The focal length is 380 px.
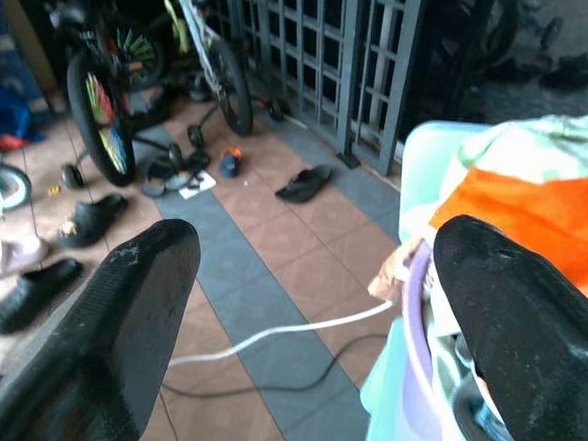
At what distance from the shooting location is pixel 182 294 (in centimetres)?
9.3

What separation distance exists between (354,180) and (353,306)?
1.610 feet

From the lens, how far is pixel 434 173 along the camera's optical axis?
44.0 centimetres

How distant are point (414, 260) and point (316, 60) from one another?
1.14 meters

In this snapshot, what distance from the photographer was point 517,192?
0.26m

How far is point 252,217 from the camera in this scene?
122.3cm

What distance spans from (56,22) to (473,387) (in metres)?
1.43

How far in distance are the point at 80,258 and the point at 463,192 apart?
1.16 meters

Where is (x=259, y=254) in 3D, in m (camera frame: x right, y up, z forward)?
(-0.100, -0.100, 1.131)

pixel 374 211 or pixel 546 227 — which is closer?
pixel 546 227

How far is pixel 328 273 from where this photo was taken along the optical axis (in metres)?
1.06

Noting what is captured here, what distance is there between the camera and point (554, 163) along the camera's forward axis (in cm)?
26.6

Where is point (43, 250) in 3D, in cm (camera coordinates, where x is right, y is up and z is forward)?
(-75.7, -9.1, 115.1)

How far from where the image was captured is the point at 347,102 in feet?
4.08

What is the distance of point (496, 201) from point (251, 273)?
0.89m

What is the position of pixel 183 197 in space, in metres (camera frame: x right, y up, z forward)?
(-0.377, 0.080, 1.301)

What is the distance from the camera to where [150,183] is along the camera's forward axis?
51.58 inches

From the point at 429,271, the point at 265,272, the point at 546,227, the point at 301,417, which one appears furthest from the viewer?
the point at 265,272

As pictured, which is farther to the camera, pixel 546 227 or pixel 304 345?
pixel 304 345

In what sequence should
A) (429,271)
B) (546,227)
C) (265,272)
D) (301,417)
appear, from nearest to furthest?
(546,227) < (429,271) < (301,417) < (265,272)

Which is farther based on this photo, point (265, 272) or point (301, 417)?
point (265, 272)

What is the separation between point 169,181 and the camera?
1316 mm

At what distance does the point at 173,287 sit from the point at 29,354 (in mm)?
31
